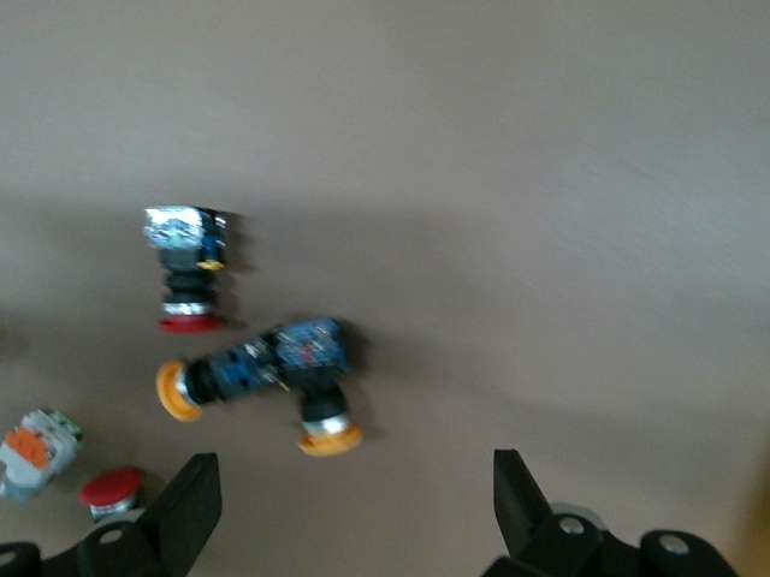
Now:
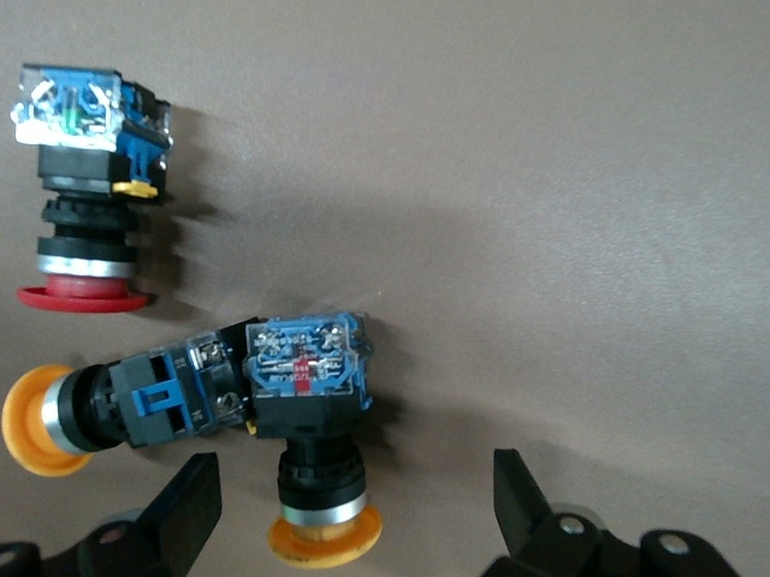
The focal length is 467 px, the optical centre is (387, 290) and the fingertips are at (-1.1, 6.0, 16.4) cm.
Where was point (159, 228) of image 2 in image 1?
[222, 281]
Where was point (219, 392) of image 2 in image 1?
[265, 366]
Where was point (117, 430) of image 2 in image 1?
[216, 393]
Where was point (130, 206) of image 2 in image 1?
[208, 272]
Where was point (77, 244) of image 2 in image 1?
[184, 296]
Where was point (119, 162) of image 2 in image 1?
[202, 252]
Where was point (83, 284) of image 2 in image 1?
[188, 317]
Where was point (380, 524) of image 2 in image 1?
[360, 433]
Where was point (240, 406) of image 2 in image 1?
[276, 373]
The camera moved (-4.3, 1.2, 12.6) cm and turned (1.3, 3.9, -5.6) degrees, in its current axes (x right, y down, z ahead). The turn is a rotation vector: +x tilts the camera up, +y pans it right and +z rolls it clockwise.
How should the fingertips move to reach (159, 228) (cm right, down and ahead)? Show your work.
Match in image 1: (222, 281)
Lens distortion: small
Corrected for the turn = (222, 281) rotated by (-1.3, -3.9, 5.6) degrees = (187, 273)
Shift in y = 273 - 228 = 45 px
Pixels from centre = 273 - 290 = -17 px
Depth = (focal length * move down - pixels from centre * move ahead) / shift = (467 * 1.2 - (-17) * 12.6) / 45 = (560.4 - (-214.2)) / 45 = 774.6 / 45 = 17.2 cm
Right of the camera = (x - centre x) * depth / focal length = (159 - 387) * 17.2 / 467 = -8.4 cm
Down from the camera = (y - centre y) * depth / focal length = (228 - 290) * 17.2 / 467 = -2.3 cm
Offset = (right, down, depth) - fingertips = (-8.4, -2.3, 17.2) - (-1.1, 6.0, 16.4) = (-7.3, -8.3, 0.8) cm
If I closed now, would that point be between the fingertips? no
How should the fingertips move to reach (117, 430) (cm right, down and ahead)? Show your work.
Match in image 1: (216, 393)
Lens distortion: small
Corrected for the turn = (216, 393) rotated by (-1.3, -3.9, 5.6) degrees = (168, 388)
Shift in x = 168 - 117 = 51 px
Pixels from centre = 168 - 387 = -219 px
Depth = (focal length * move right - pixels from centre * move ahead) / shift = (467 * (-4.3) - (-219) * 12.6) / 51 = (-2008.1 - (-2759.4)) / 51 = 751.3 / 51 = 14.7 cm
Right of the camera = (x - centre x) * depth / focal length = (117 - 387) * 14.7 / 467 = -8.5 cm
Down from the camera = (y - centre y) * depth / focal length = (430 - 290) * 14.7 / 467 = 4.4 cm
Offset = (right, down, depth) - fingertips = (-8.5, 4.4, 14.7) - (-1.1, 6.0, 16.4) = (-7.4, -1.6, -1.7) cm
If I closed now, would that point be between the fingertips? no
